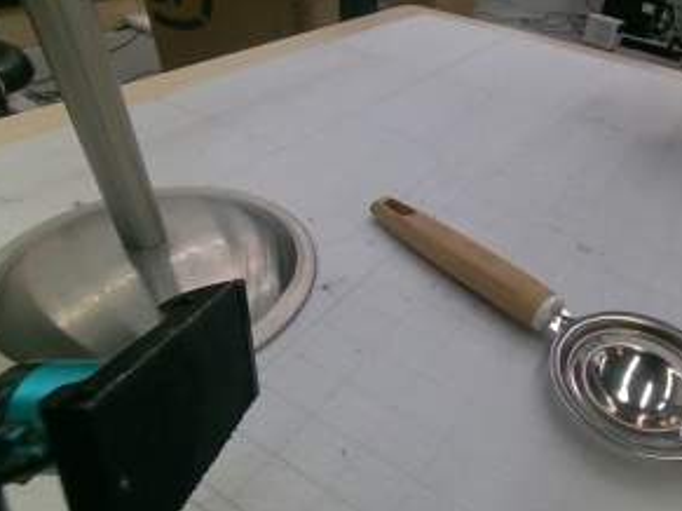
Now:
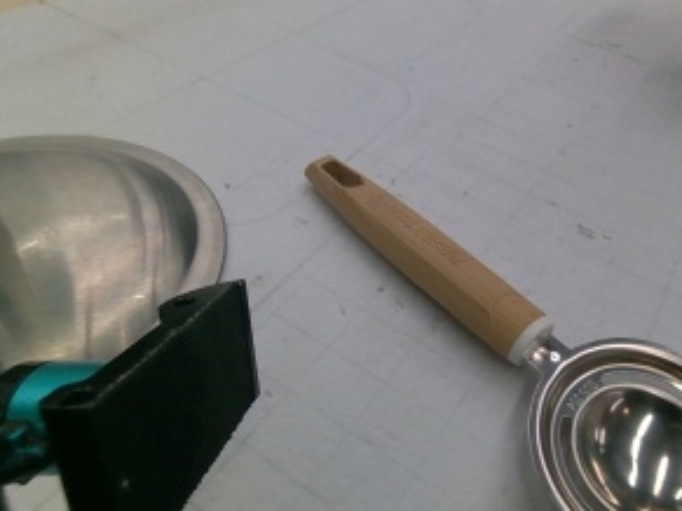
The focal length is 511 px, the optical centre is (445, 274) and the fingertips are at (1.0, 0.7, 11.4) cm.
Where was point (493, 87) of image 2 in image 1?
[505, 151]
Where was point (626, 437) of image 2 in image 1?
[621, 369]
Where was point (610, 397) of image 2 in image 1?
[609, 350]
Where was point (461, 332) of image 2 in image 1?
[495, 313]
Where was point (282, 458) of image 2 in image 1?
[373, 390]
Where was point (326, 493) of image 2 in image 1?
[406, 411]
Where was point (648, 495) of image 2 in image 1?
[637, 407]
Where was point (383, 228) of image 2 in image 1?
[434, 241]
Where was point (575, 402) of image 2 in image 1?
[583, 353]
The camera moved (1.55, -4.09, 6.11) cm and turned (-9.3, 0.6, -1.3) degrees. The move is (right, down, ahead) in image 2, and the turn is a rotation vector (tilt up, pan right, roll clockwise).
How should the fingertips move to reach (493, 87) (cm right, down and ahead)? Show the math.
Same point in image 1: (505, 151)
Lens distortion: small
With the camera's turn undone = (505, 151) rotated by (9.3, -0.6, 1.3) degrees = (507, 61)
Parallax in y = 61 - 87 = -26 px
Pixels from centre = 61 - 274 = -213 px
Depth = (focal length * move down - pixels from centre * move ahead) / parallax = (511 * (-4.09) - (-213) * 6.11) / (-26) = (-2089.99 - (-1301.43)) / (-26) = -788.56 / (-26) = 30.3 cm
Right of the camera = (x - centre x) * depth / focal length = (493 - 445) * 30.3 / 511 = 2.8 cm
Down from the camera = (y - centre y) * depth / focal length = (87 - 274) * 30.3 / 511 = -11.1 cm
From the fingertips = (right, down, depth) - fingertips = (2.8, -11.1, 30.3) - (1.0, 0.7, 11.4) = (1.8, -11.8, 18.9) cm
Between the fingers? no
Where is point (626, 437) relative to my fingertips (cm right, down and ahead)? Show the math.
Same point in image 1: (621, 369)
Lens distortion: small
With the camera's turn undone = (621, 369) rotated by (9.3, -0.6, 1.3) degrees = (611, 289)
Parallax in y = 289 - 437 = -148 px
Pixels from centre = 289 - 274 = 15 px
Depth = (focal length * move down - pixels from centre * move ahead) / parallax = (511 * (-4.09) - 15 * 6.11) / (-148) = (-2089.99 - 91.65) / (-148) = -2181.64 / (-148) = 14.7 cm
Right of the camera = (x - centre x) * depth / focal length = (626 - 445) * 14.7 / 511 = 5.2 cm
Down from the camera = (y - centre y) * depth / focal length = (437 - 274) * 14.7 / 511 = 4.7 cm
From the fingertips = (right, down, depth) - fingertips = (5.2, 4.7, 14.7) - (1.0, 0.7, 11.4) = (4.2, 4.0, 3.3) cm
Between the fingers? no
